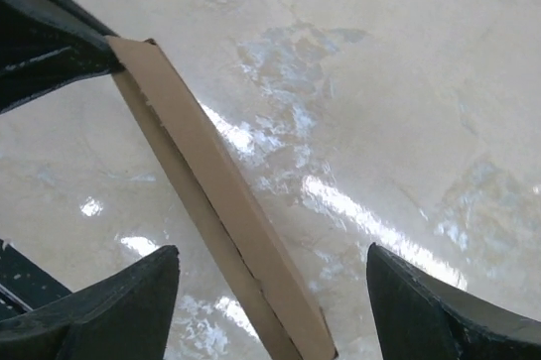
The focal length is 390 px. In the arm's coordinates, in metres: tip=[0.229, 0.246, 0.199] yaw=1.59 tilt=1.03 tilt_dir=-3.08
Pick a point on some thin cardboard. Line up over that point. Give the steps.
Thin cardboard: pixel (261, 274)
Going straight down, the gripper lands at: (279, 255)
Error right in the picture ≈ -0.008 m
Error up in the picture ≈ -0.009 m
Picture right, in the arm's axes = (cos(yaw), sin(yaw)) = (cos(1.59), sin(1.59)) = (-0.019, 1.000)
Picture up, in the arm's axes = (-sin(yaw), cos(yaw)) = (-1.000, -0.019)
Move = error right * picture right + error up * picture up = -0.008 * (-0.019, 1.000) + (-0.009) * (-1.000, -0.019) = (0.009, -0.008) m
New position = tip + move = (0.229, 0.246) + (0.009, -0.008) = (0.238, 0.238) m
Distance to move = sqrt(0.009^2 + (-0.008)^2) = 0.012 m
Lined up before moving (within 0.02 m)? 0.012 < 0.02, so yes
